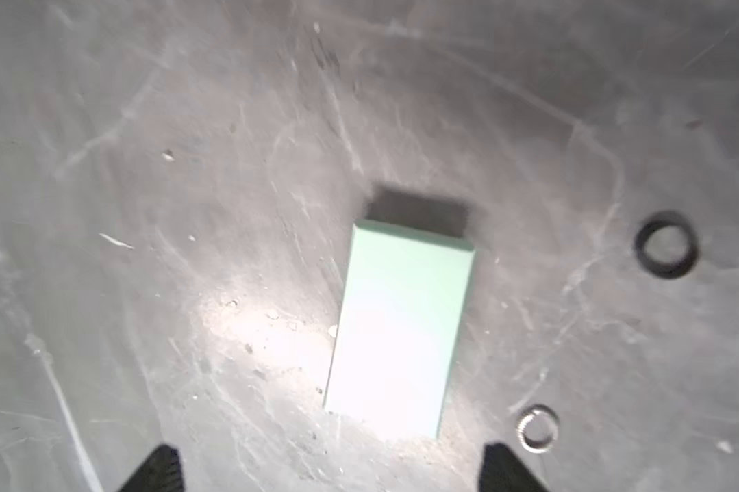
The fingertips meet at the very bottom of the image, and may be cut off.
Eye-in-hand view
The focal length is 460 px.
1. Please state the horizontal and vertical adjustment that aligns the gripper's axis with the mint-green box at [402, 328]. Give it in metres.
It's 0.035 m right and 0.040 m down.
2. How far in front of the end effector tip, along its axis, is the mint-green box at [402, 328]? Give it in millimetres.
Looks like 91 mm.
